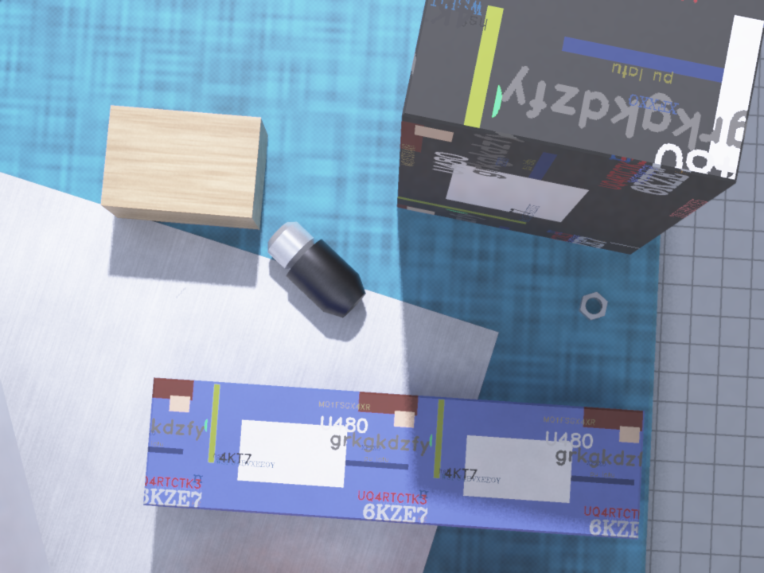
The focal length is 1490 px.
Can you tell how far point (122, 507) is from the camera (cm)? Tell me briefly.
Close to 57.2 centimetres.
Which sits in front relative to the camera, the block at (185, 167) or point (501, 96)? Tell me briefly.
Point (501, 96), by the look of it.
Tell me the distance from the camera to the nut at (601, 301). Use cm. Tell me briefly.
Roughly 57.5 centimetres.
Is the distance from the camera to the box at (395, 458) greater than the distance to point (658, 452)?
nope
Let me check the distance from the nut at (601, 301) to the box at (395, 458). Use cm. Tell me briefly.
Best guess: 10.5 centimetres.
